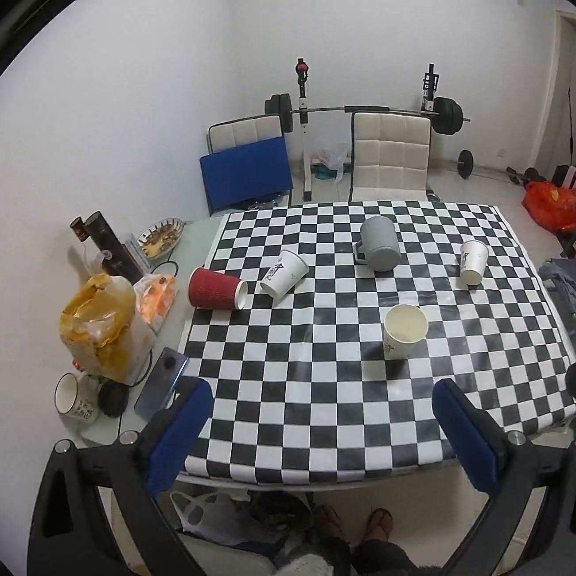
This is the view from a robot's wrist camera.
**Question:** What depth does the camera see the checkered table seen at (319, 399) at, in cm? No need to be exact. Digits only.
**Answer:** 45

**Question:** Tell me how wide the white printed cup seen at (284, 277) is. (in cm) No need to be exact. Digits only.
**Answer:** 6

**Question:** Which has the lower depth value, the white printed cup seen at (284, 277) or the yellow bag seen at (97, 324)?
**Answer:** yellow bag

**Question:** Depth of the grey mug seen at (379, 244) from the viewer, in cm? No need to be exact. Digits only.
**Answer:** 56

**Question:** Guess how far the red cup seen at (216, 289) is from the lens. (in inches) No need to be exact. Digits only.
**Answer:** 20

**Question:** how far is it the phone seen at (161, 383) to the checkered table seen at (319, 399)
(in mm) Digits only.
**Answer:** 319

